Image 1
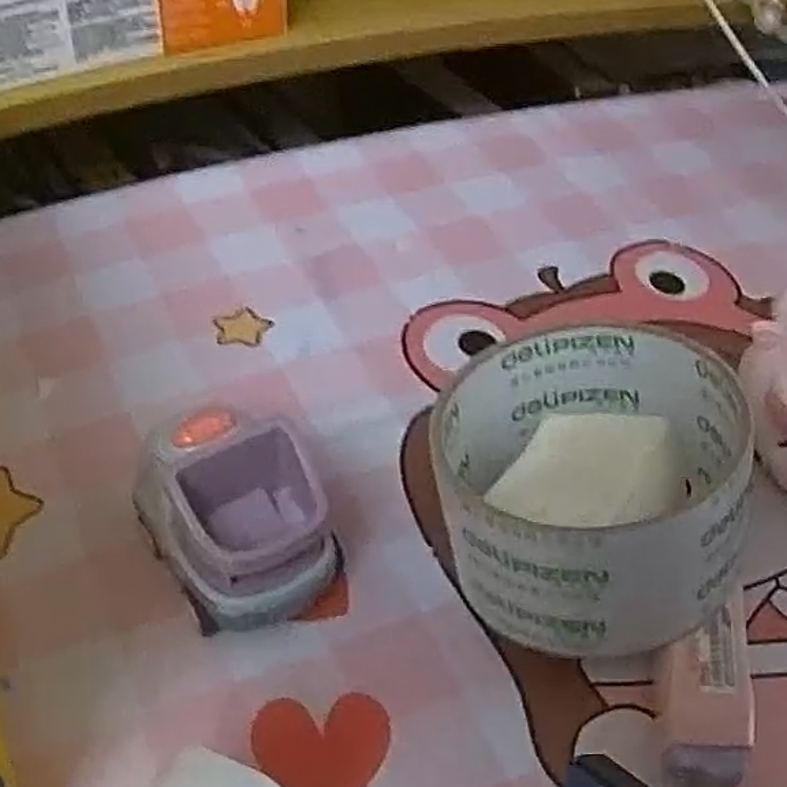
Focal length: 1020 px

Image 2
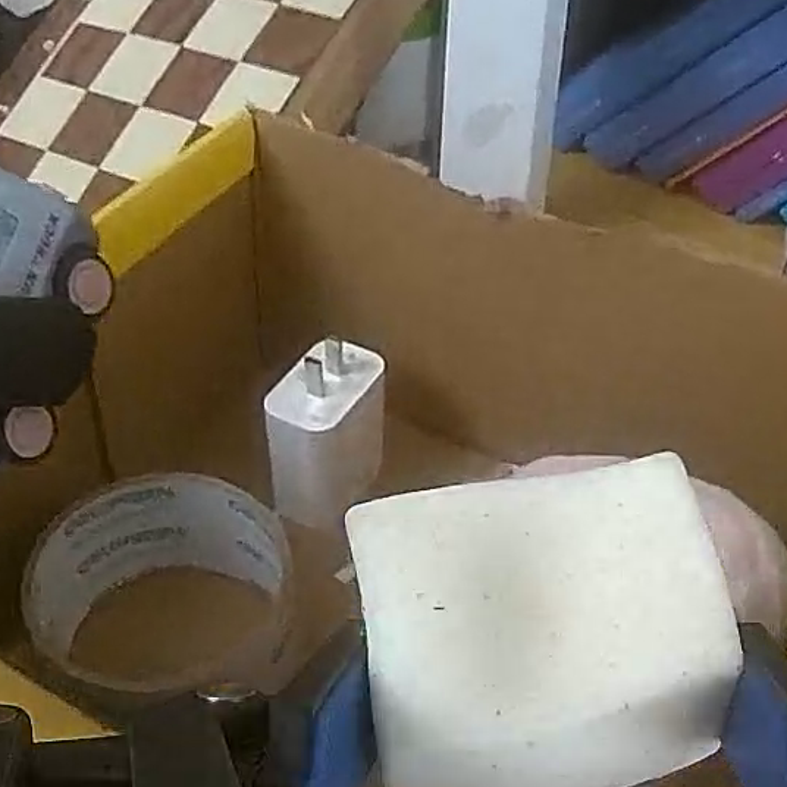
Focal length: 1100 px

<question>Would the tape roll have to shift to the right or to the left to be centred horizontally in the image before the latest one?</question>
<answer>left</answer>
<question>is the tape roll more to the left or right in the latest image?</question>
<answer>left</answer>
